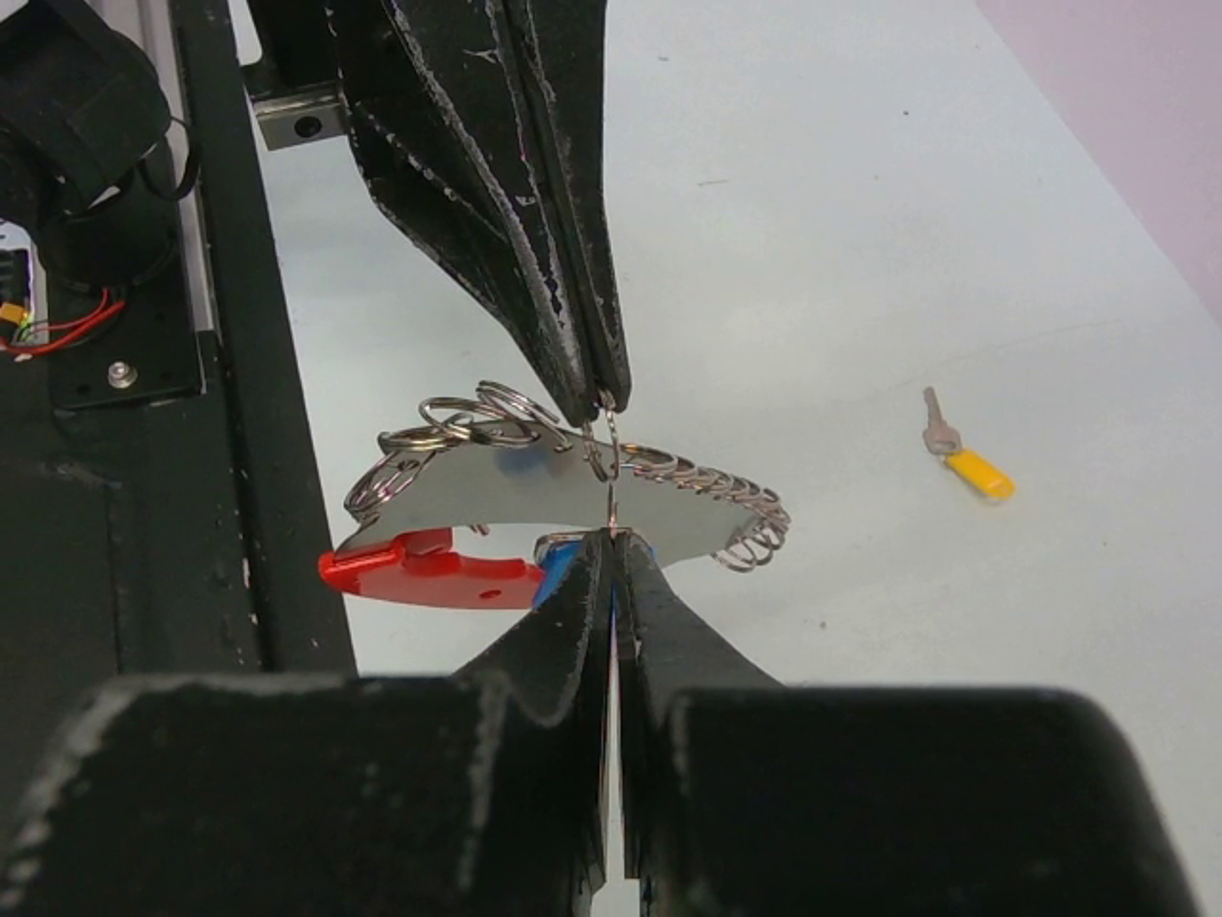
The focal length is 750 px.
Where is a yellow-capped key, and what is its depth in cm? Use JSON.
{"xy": [944, 440], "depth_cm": 49.2}
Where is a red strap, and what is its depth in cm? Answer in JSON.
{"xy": [413, 568], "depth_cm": 17.0}
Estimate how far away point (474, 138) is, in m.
0.132
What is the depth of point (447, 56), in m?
0.127
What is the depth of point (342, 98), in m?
0.169
